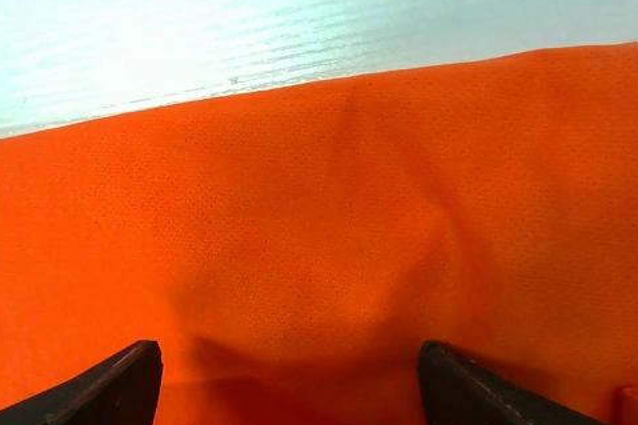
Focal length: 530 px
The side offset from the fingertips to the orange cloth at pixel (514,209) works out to 5.5 cm right.
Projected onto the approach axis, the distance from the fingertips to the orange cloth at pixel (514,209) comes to 1.4 cm.
